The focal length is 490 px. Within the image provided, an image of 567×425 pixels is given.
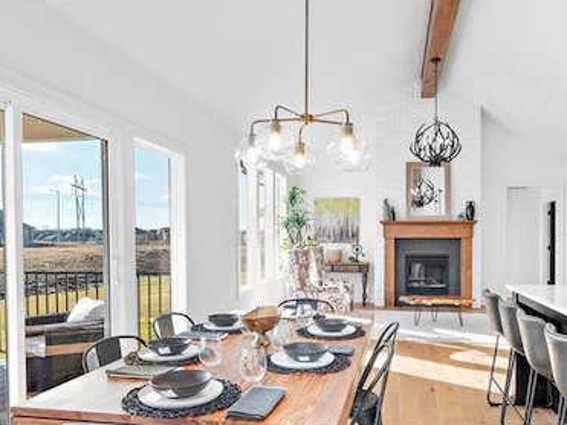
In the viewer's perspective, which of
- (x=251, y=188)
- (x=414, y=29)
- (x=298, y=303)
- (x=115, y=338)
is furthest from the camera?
(x=251, y=188)

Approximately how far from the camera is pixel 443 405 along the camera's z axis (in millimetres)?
3505

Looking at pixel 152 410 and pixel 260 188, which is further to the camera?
pixel 260 188

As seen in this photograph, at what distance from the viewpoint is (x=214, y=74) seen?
4.31 m

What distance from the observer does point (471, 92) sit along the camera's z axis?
7252 mm

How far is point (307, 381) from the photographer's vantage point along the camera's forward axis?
5.92ft

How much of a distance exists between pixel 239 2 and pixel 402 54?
11.0ft

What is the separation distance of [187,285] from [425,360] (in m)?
2.47

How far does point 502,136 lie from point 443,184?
1326mm

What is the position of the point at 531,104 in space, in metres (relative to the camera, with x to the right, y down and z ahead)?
(3.15, -1.36, 6.14)

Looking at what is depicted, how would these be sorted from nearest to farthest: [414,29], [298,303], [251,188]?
[298,303] → [414,29] → [251,188]

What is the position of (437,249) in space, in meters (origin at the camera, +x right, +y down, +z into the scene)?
(2.48, 0.61, 7.71)

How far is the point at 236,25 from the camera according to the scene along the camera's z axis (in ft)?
12.2

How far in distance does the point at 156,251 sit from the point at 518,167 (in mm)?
6200

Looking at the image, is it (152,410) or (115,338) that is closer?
(152,410)

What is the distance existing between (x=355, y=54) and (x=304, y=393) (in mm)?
4478

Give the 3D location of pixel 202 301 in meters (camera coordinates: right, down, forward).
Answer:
(-0.79, 0.89, 4.87)

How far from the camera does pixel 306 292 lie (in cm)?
677

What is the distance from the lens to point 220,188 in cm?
543

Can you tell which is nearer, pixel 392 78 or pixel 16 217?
pixel 16 217

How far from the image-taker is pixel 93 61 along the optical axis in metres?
3.23

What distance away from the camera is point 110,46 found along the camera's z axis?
3.36m

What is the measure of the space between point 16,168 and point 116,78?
106 cm
